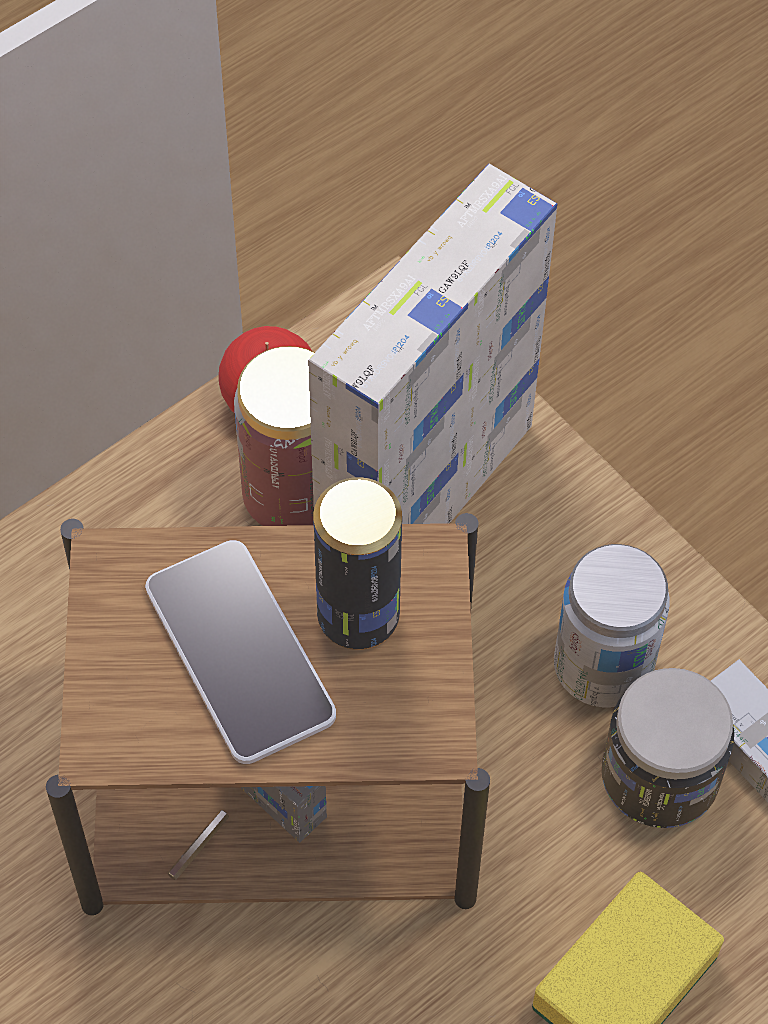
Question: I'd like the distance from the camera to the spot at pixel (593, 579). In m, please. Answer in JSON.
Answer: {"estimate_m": 1.61}

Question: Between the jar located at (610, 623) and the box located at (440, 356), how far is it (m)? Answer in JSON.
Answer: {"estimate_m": 0.22}

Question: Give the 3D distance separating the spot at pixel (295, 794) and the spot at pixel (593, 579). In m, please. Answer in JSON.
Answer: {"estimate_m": 0.25}

